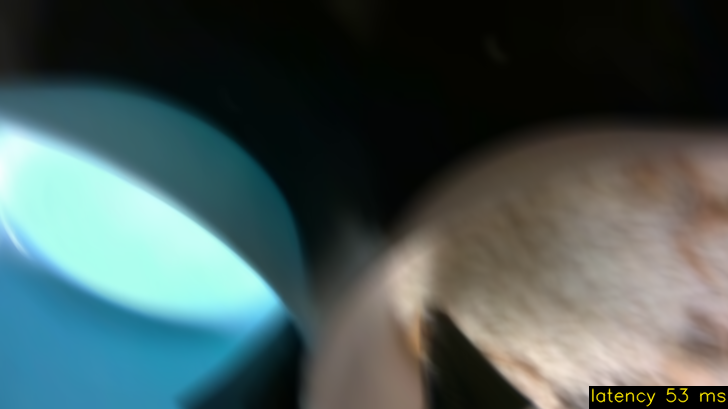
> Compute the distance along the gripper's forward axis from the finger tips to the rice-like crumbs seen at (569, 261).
0.010 m
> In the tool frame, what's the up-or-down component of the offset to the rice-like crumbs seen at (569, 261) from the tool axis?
up 0.017 m
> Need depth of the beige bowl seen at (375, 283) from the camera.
0.102 m
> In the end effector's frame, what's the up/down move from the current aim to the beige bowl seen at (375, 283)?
up 0.009 m
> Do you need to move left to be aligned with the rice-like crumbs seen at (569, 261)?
no
